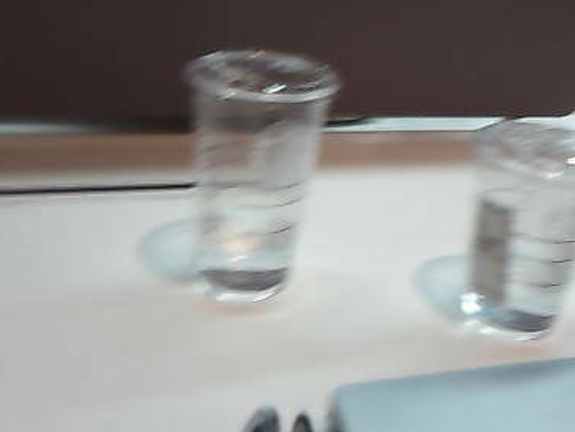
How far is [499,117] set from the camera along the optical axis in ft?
2.75

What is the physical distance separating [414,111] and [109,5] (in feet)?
1.14

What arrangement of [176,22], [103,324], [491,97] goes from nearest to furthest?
[103,324] → [176,22] → [491,97]

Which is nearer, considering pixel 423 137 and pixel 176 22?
pixel 176 22

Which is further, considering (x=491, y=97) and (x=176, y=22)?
(x=491, y=97)

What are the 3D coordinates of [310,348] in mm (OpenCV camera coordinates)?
(14, 82, 444)

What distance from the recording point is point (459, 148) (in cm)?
79.6

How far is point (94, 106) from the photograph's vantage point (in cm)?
70.9

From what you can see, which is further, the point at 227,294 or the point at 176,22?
the point at 176,22

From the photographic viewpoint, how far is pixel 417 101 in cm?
79.1

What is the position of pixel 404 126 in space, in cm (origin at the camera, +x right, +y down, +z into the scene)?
(14.4, -10.9, 85.0)

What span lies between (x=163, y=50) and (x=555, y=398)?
1.595 ft

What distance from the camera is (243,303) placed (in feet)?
1.59

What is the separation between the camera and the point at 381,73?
2.501ft

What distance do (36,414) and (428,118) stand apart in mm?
631

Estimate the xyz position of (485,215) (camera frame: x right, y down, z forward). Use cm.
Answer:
(12.4, 0.0, 43.4)

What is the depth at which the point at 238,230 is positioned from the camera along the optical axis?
46.5 centimetres

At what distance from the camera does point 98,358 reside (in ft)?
1.39

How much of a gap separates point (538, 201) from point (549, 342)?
4.54 inches

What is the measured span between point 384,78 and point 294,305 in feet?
1.20

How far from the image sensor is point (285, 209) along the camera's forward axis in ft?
1.52

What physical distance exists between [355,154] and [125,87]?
9.60 inches

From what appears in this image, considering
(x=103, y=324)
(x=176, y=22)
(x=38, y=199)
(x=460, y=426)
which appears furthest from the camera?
(x=176, y=22)
